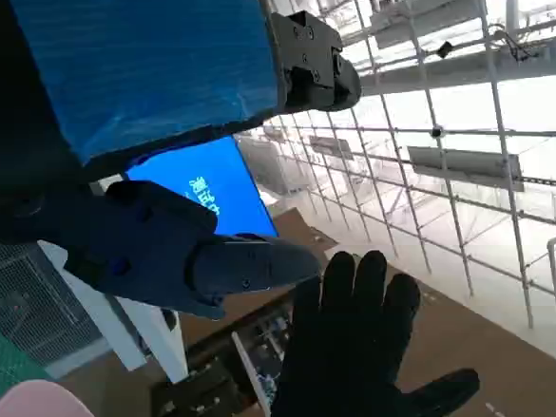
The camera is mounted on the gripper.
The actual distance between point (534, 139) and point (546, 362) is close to 1.59 m.
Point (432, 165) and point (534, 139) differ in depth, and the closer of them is point (534, 139).
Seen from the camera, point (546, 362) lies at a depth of 2.29 m.
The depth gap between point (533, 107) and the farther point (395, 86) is 0.92 m.
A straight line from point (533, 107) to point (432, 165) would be 1.19 m long.
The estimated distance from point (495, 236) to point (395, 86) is 1.66 m.
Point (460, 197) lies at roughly 3.64 m from the camera.
